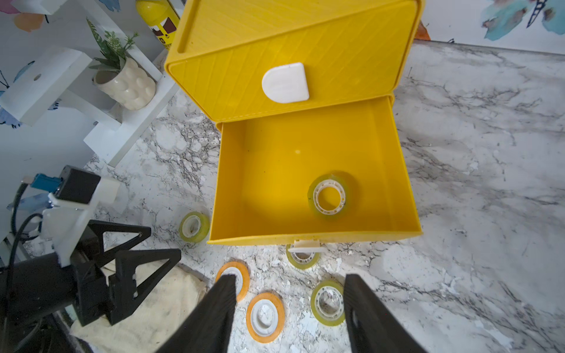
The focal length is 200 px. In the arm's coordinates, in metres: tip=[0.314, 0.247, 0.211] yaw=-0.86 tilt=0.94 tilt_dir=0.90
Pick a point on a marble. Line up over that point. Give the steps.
Marble: pixel (469, 283)
Where the gripper would land: (319, 282)
Gap right in the image ≈ 0.174 m
Gap up in the image ≈ 0.001 m
Image right, in the arm's axes = (cos(yaw), sin(yaw)) = (cos(-0.86), sin(-0.86)) = (0.652, -0.758)
Image up, in the arm's axes = (-sin(yaw), cos(yaw)) = (0.758, 0.652)
Move = gap right * image right + gap up * image up = 0.174 * (0.652, -0.758) + 0.001 * (0.758, 0.652) = (0.114, -0.131) m
New position = tip + move = (0.314, 0.247) + (0.114, -0.131) = (0.428, 0.116) m
Length of the move = sqrt(0.114^2 + (-0.131)^2) = 0.174 m
Lined up before the move (within 0.02 m)? 0.174 >= 0.02, so no
